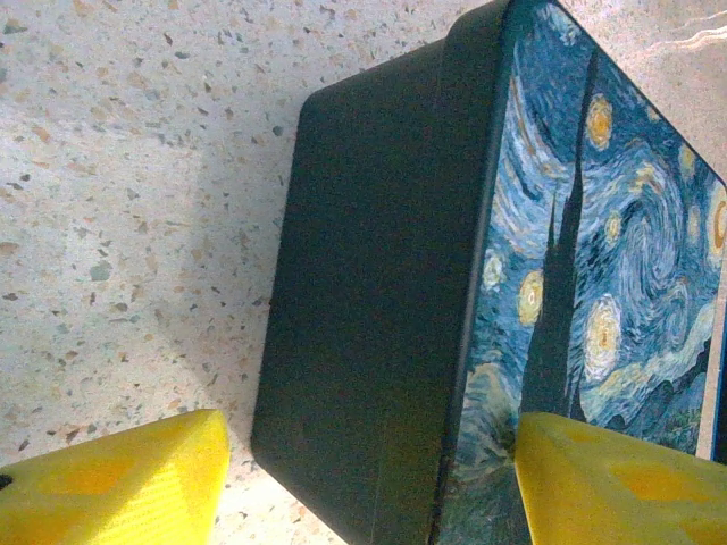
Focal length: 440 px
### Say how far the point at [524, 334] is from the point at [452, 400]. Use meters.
0.02 meters

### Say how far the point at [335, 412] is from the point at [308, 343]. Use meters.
0.02 meters

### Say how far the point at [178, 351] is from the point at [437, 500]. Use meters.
0.08 meters

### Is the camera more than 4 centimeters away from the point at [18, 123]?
Yes

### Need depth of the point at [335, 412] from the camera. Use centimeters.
11 centimeters

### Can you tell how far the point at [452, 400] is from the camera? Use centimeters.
8 centimeters

